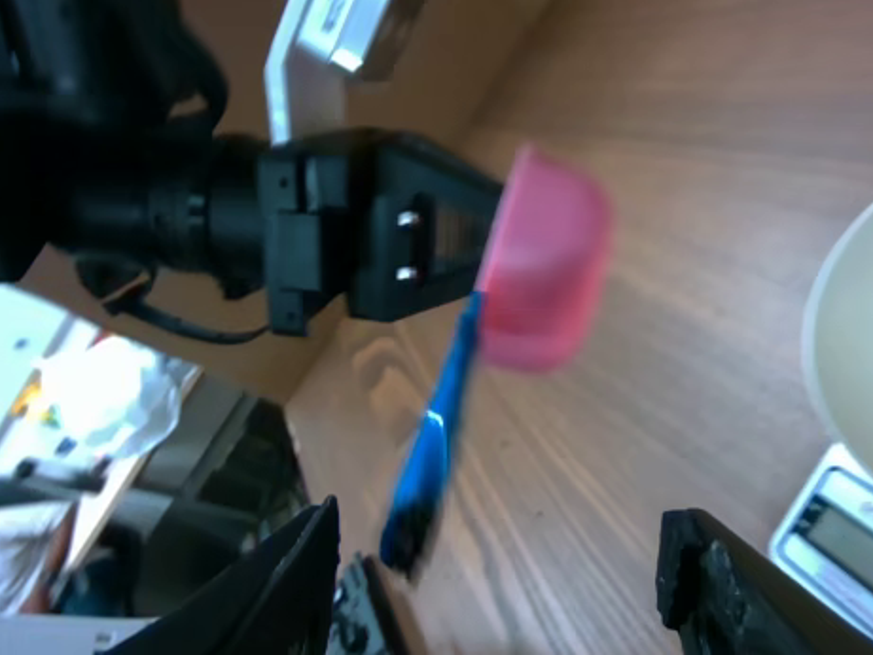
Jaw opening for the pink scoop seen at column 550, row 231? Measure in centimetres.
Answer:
4
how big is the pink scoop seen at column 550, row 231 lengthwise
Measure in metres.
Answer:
0.07
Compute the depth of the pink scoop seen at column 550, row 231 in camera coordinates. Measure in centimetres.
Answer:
19
